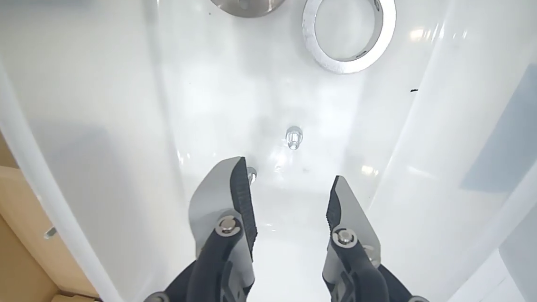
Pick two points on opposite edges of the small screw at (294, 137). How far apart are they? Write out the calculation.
Real size ≈ 1.9 cm
Opposite edges: (294, 125), (294, 150)
Apparent size = 150 - 125 = 25 px
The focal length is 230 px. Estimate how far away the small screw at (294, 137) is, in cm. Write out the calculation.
Distance = focal length * real size / apparent size = 230 * 1.9 / 25 = 17.5 cm
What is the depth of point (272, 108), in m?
0.16
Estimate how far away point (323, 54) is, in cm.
12.8
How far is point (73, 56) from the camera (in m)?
0.15
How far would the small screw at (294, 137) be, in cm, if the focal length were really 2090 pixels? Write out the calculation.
Distance = focal length * real size / apparent size = 2090 * 1.9 / 25 = 158.8 cm
